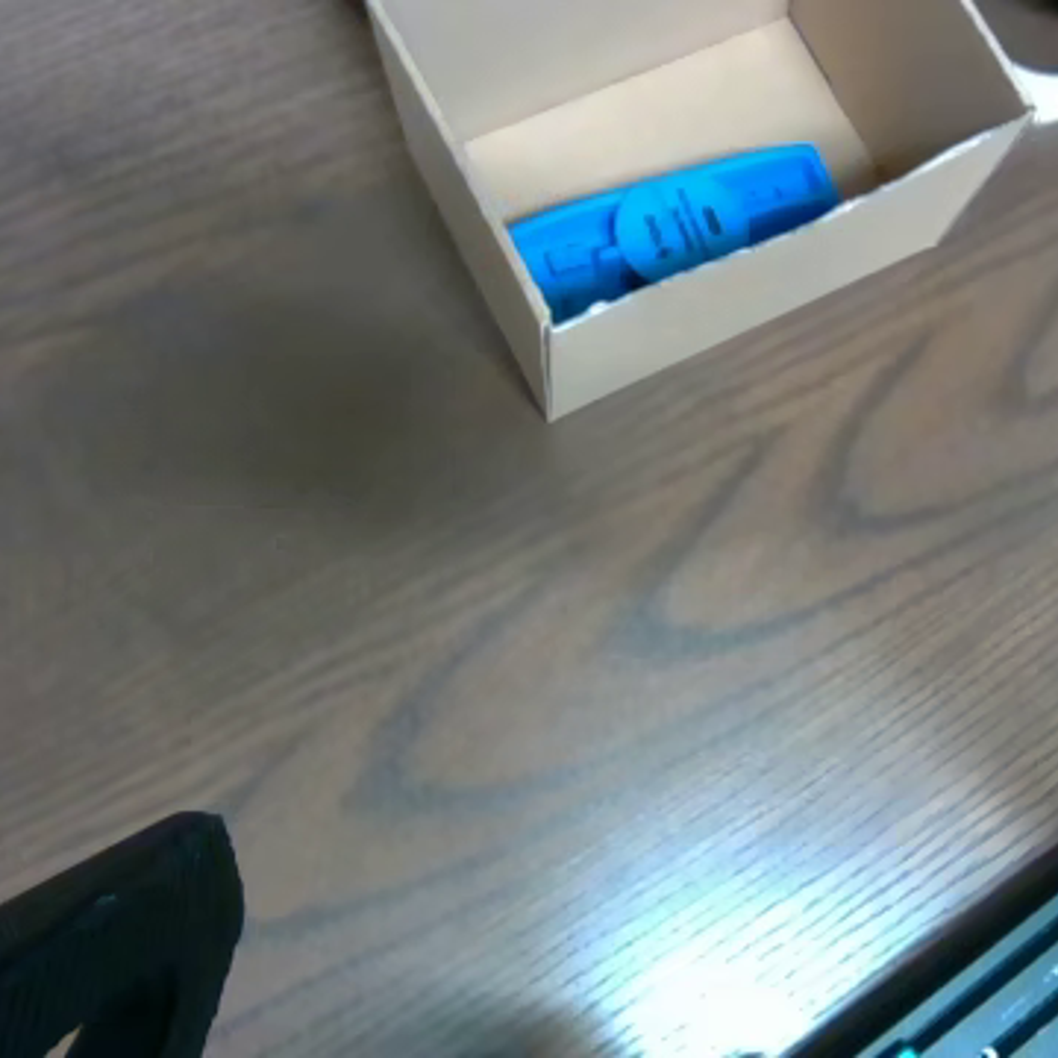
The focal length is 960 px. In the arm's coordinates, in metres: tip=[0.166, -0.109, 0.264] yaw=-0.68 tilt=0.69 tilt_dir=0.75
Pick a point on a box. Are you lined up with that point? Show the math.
Box: pixel (565, 98)
Going straight down, the gripper lands at: (588, 781)
Gap right in the picture ~ -0.017 m
Gap up in the picture ~ 0.290 m
Picture right, in the arm's axes = (cos(yaw), sin(yaw)) = (cos(-0.68), sin(-0.68)) = (0.778, -0.629)
Picture up, in the arm's axes = (-sin(yaw), cos(yaw)) = (0.629, 0.778)
Move = gap right * picture right + gap up * picture up = -0.017 * (0.778, -0.629) + 0.290 * (0.629, 0.778) = (0.169, 0.236) m
Goal = tip + move = (0.166, -0.109) + (0.169, 0.236) = (0.335, 0.127) m
Length of the move = sqrt(0.169**2 + 0.236**2) = 0.290 m
Lined up (within 0.02 m)? 0.290 >= 0.02, so no
